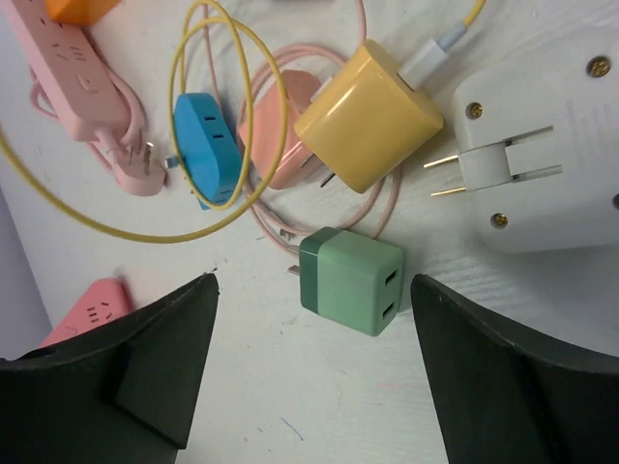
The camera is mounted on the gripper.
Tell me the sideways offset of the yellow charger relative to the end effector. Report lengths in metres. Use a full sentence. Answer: The sideways correction needed to align the end effector with the yellow charger is 0.020 m to the right.
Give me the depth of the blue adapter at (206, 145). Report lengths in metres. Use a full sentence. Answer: The blue adapter at (206, 145) is at a depth of 0.219 m.
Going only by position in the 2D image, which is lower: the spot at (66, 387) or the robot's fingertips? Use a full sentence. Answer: The spot at (66, 387) is lower in the 2D image.
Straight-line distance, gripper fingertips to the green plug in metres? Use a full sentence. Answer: From the end effector fingertips to the green plug it is 0.026 m.
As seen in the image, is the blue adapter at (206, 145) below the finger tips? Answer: No.
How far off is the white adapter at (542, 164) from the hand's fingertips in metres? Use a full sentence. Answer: The white adapter at (542, 164) is located 0.089 m from the end effector's fingertips.
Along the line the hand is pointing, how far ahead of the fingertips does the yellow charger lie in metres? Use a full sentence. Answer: Measured along the approach axis, the fingertips are short of the yellow charger by 0.041 m.
